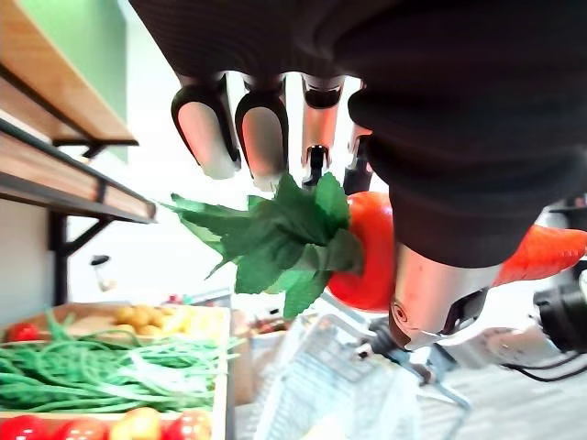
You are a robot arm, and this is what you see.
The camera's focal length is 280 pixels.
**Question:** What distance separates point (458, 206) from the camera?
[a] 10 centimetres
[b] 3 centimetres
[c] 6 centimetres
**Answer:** c

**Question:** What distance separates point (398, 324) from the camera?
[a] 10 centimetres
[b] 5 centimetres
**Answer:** a

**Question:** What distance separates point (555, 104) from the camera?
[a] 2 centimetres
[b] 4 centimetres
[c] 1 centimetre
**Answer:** b

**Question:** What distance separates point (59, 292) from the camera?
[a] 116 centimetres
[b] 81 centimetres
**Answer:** b

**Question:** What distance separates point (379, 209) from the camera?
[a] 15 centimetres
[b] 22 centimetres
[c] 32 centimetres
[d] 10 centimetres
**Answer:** d

